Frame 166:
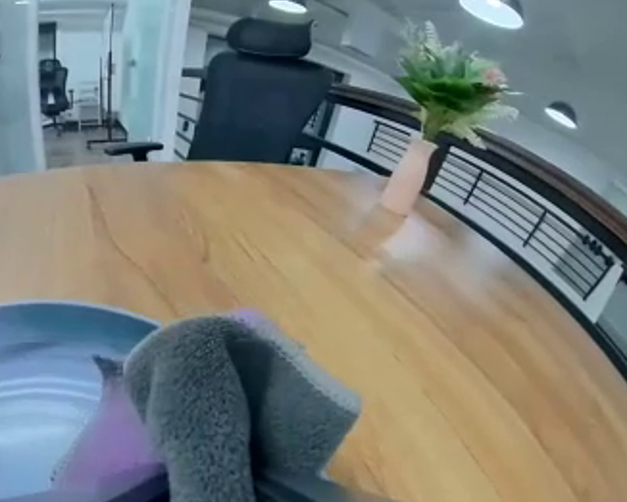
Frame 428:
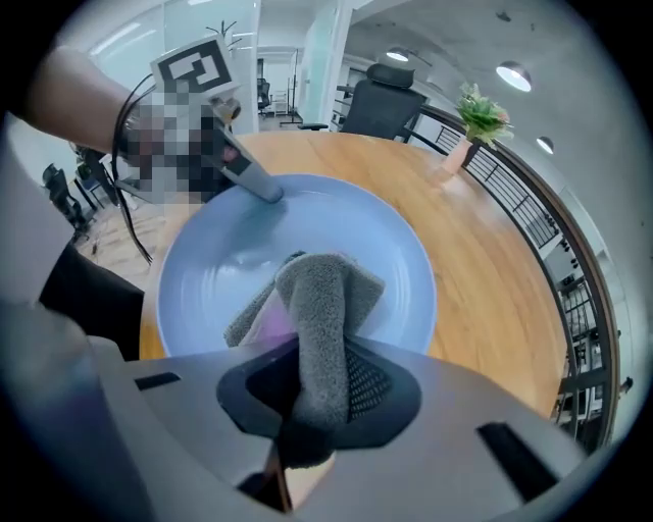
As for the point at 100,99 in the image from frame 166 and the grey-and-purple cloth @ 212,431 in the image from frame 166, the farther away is the point at 100,99 in the image from frame 166.
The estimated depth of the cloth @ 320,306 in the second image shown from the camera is 8.9 cm.
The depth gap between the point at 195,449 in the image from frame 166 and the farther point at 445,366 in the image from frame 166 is 16.7 cm.
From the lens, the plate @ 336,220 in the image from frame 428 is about 18.9 cm away.
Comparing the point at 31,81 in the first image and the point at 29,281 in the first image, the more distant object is the point at 31,81 in the first image.
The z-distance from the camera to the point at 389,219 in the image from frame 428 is 17.6 cm.
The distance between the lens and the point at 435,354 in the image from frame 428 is 12.6 cm.
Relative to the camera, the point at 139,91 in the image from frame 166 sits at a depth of 243.6 cm.
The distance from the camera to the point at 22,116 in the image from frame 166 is 139.5 cm.
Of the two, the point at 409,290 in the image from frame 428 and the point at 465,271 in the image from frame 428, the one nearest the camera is the point at 409,290 in the image from frame 428.
